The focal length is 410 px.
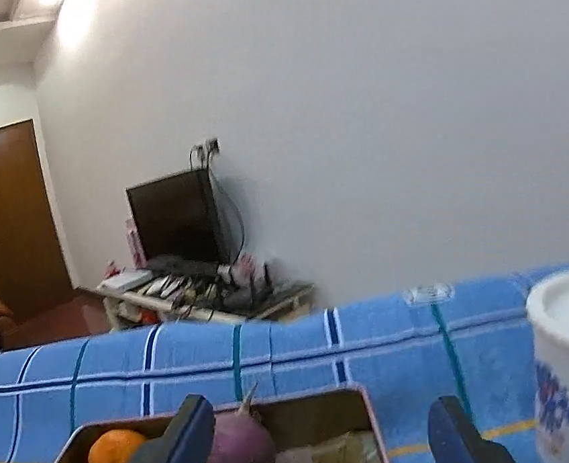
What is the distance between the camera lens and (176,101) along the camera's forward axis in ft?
6.47

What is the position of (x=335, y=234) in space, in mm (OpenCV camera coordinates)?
(186, 11, 1492)

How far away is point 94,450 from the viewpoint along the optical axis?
21.5 centimetres

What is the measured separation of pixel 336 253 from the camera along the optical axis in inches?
59.25

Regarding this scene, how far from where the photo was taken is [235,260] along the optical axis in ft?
6.07

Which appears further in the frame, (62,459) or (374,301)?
(374,301)

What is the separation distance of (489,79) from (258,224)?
1.10m

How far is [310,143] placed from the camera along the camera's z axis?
57.74 inches

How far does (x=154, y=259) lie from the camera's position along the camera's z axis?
2226 mm

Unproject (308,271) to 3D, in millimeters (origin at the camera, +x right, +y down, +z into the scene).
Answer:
(94, 156, 1625)

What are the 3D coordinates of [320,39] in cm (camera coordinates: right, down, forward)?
(11.1, -66.9, 132.1)

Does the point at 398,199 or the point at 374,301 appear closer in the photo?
the point at 374,301

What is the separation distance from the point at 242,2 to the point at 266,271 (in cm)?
111.5

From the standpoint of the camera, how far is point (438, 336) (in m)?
0.27

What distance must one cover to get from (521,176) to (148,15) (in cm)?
203.0

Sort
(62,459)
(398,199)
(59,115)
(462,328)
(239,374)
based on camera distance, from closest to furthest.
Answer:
(62,459) → (462,328) → (239,374) → (398,199) → (59,115)

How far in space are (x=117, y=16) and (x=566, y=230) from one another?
2.64 meters

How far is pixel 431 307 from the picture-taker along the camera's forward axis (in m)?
0.29

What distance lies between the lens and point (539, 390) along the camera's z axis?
0.568 feet

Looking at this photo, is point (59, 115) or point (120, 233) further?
point (59, 115)

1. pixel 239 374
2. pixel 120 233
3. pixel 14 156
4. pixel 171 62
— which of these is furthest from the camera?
pixel 14 156

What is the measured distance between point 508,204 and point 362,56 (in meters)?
0.64

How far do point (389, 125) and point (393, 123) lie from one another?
15 millimetres
